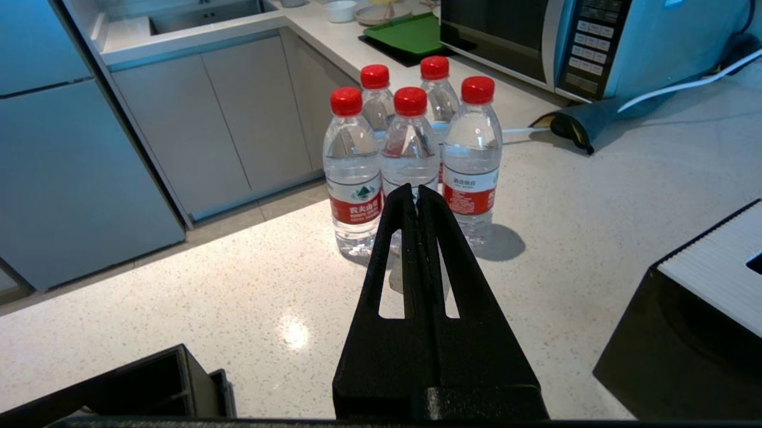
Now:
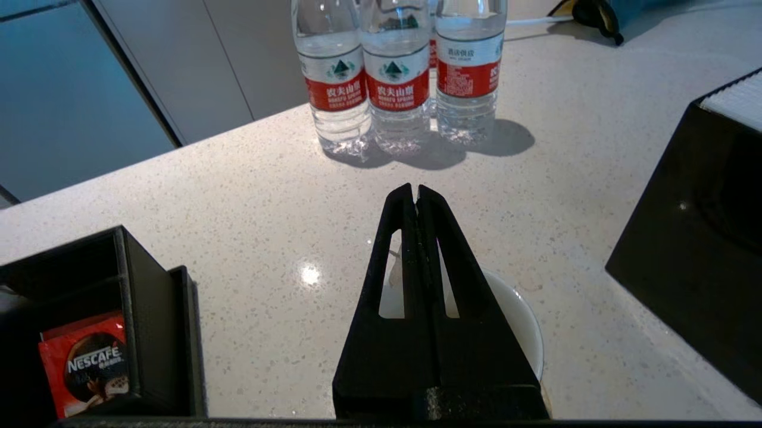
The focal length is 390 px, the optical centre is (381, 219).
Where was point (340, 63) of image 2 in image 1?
[363, 188]
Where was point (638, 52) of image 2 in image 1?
[607, 162]
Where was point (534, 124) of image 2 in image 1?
[524, 230]
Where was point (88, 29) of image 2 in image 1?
[99, 101]
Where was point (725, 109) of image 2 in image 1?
[673, 274]
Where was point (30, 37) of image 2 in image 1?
[42, 109]
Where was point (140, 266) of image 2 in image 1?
[196, 378]
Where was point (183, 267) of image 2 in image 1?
[222, 371]
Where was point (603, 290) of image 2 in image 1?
[592, 394]
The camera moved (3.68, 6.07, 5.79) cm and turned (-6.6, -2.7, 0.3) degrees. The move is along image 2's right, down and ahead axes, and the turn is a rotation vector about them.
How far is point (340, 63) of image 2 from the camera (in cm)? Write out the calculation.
Match in image 1: (363, 188)
Lens distortion: small
Without the rotation = (363, 188) rotated by (6.6, 2.7, -0.3) degrees = (381, 142)
Parallax in y = 142 - 63 = 79 px
Pixels from centre = 142 - 219 = -77 px
Depth = (focal length · move down - pixels from centre · move ahead) / parallax = (390 · 6.07 - (-77) · 5.79) / 79 = (2367.3 - (-445.83)) / 79 = 2813.13 / 79 = 35.6 cm
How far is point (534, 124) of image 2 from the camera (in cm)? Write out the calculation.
Match in image 1: (524, 230)
Lens distortion: small
Without the rotation = (524, 230) rotated by (6.6, 2.7, -0.3) degrees = (546, 184)
Parallax in y = 184 - 124 = 60 px
Pixels from centre = 184 - 219 = -35 px
Depth = (focal length · move down - pixels from centre · move ahead) / parallax = (390 · 6.07 - (-35) · 5.79) / 60 = (2367.3 - (-202.65)) / 60 = 2569.95 / 60 = 42.8 cm
